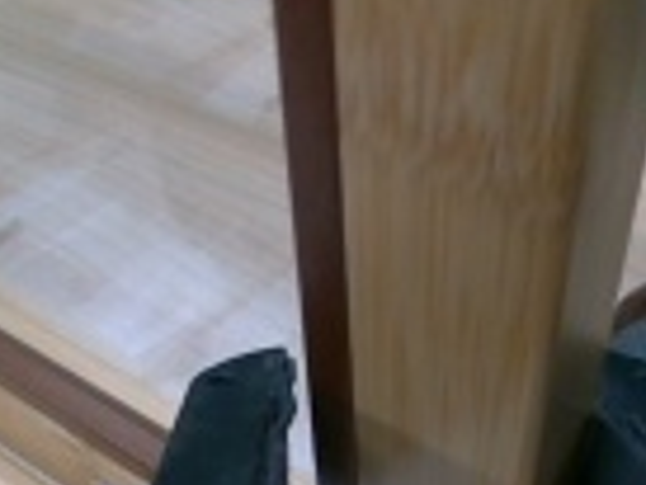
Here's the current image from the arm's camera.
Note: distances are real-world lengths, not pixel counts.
Quick check: how far is the spot at pixel (370, 96) from the spot at pixel (440, 138)?
0.6 cm
Quick check: how far is the spot at pixel (422, 91) from the spot at pixel (393, 303)?
(a) 1.8 cm
(b) 0.8 cm
(a) 1.8 cm
Quick check: how far is the spot at pixel (601, 266) from the spot at pixel (223, 416)?
(a) 5.7 cm
(b) 17.0 cm
(c) 9.9 cm
(d) 3.3 cm
(d) 3.3 cm
From where this photo was taken, how far away is the spot at pixel (370, 96)?
(a) 3.5 cm
(b) 7.0 cm
(b) 7.0 cm
How far off is the spot at pixel (601, 266) from whoever took this picture?
(a) 12.0 cm
(b) 7.4 cm
(c) 19.5 cm
(d) 4.5 cm
(b) 7.4 cm
